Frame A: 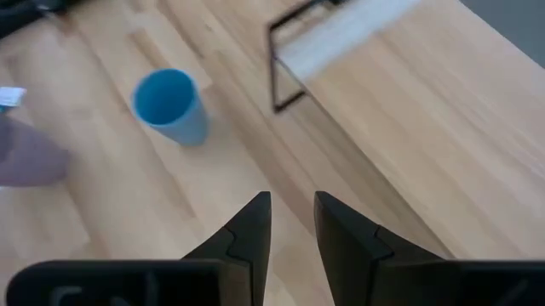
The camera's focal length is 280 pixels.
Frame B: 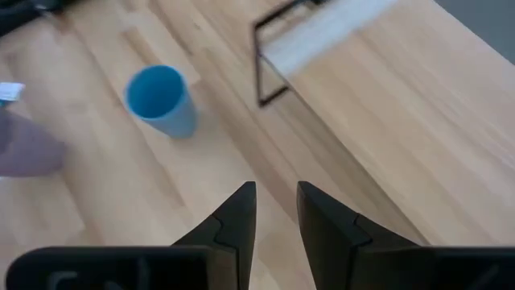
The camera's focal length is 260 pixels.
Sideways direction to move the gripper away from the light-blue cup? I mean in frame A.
right

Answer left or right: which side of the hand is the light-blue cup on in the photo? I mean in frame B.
left

